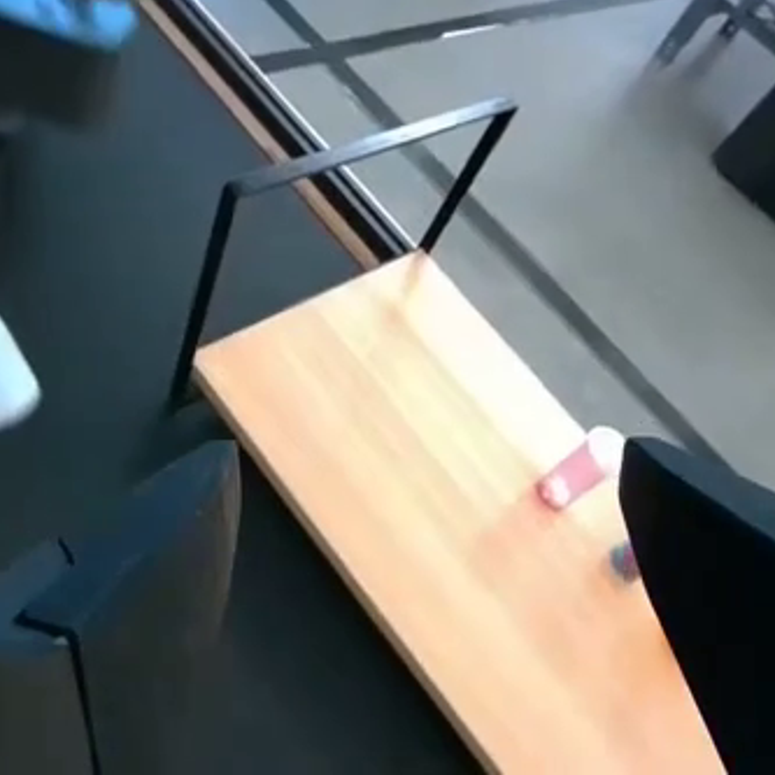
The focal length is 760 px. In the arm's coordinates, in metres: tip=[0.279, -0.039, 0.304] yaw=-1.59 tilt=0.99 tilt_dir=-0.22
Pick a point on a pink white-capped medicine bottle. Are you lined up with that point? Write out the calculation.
Pink white-capped medicine bottle: pixel (592, 464)
Going straight down, the gripper lands at: (199, 748)
Error right in the picture ≈ 0.186 m
Error up in the picture ≈ 0.139 m
Picture right, in the arm's axes = (cos(yaw), sin(yaw)) = (cos(-1.59), sin(-1.59)) = (-0.019, -1.000)
Picture up, in the arm's axes = (-sin(yaw), cos(yaw)) = (1.000, -0.019)
Move = error right × picture right + error up × picture up = 0.186 × (-0.019, -1.000) + 0.139 × (1.000, -0.019) = (0.135, -0.189) m
Target = tip + move = (0.279, -0.039) + (0.135, -0.189) = (0.414, -0.228) m
Distance to move = √(0.135² + (-0.189)²) = 0.232 m
Lined up (within 0.02 m)? 0.232 ≥ 0.02, so no
